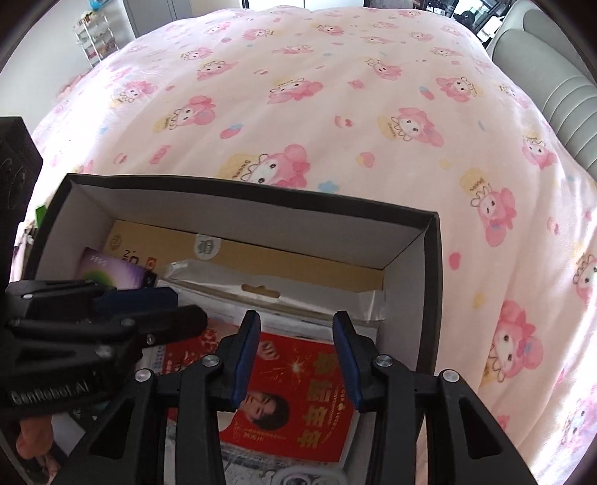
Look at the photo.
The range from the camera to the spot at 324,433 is 11 cm.
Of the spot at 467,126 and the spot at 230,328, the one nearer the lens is the spot at 230,328.
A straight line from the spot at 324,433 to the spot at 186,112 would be 41 cm long.
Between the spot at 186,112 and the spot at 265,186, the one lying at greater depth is the spot at 186,112.
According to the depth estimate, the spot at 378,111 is 27 cm from the camera.
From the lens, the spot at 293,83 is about 30 cm away.
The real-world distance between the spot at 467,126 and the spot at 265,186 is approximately 33 cm.
